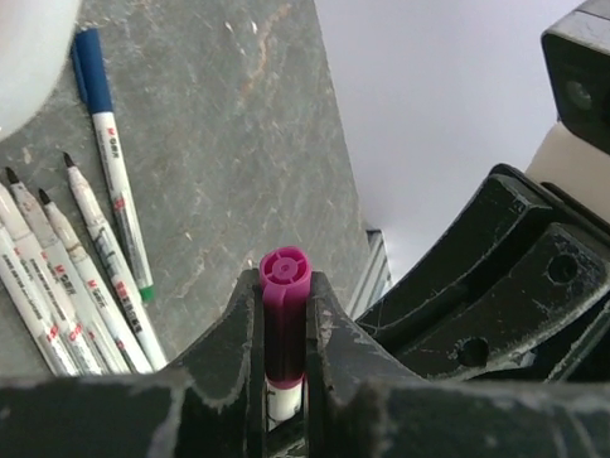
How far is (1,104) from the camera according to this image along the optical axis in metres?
0.088

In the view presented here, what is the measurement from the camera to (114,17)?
26.5 cm

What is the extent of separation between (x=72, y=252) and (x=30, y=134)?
0.055 m

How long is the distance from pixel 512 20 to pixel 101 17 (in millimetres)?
470

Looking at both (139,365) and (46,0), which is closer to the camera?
(46,0)

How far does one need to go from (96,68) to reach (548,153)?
0.206m

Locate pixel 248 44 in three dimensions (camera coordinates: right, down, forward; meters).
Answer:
(-0.047, -0.155, 0.409)

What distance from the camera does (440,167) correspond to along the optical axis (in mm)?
657

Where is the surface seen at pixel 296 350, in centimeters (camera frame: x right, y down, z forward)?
(-0.2, 3.0, 12.1)

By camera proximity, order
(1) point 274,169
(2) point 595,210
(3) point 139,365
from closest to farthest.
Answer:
(2) point 595,210 → (3) point 139,365 → (1) point 274,169

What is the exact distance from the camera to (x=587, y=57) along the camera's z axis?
0.422 feet

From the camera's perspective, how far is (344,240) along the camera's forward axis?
59.8 centimetres

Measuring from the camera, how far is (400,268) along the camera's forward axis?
29.85 inches

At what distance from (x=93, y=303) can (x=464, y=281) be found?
167mm

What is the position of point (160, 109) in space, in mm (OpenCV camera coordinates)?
(-88, -73, 296)

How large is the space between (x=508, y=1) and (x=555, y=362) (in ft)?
1.720

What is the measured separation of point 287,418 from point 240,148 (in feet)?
0.877

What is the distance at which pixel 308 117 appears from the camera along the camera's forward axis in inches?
20.50

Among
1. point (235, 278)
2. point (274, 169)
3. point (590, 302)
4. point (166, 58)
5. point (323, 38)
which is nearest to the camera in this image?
point (590, 302)

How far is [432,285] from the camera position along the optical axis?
6.14 inches

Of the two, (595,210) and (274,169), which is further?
(274,169)

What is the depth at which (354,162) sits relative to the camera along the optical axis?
68.8cm
